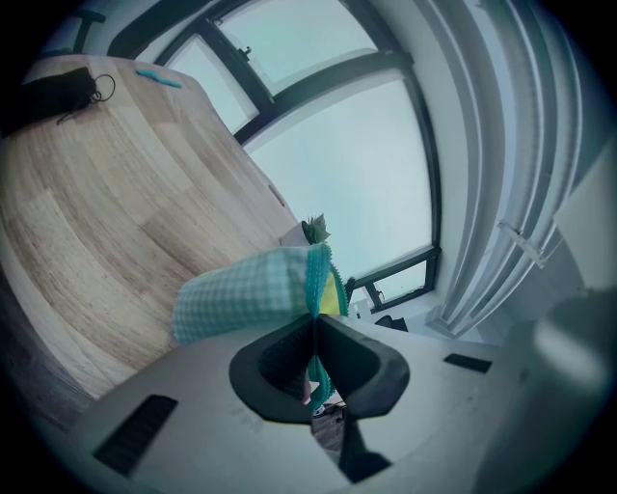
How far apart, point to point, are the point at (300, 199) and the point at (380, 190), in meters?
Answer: 0.604
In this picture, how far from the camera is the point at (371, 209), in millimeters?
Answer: 1092
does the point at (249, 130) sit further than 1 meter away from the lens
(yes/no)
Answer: No
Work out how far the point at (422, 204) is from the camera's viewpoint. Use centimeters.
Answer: 103.1
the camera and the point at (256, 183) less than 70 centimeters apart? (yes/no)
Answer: Yes
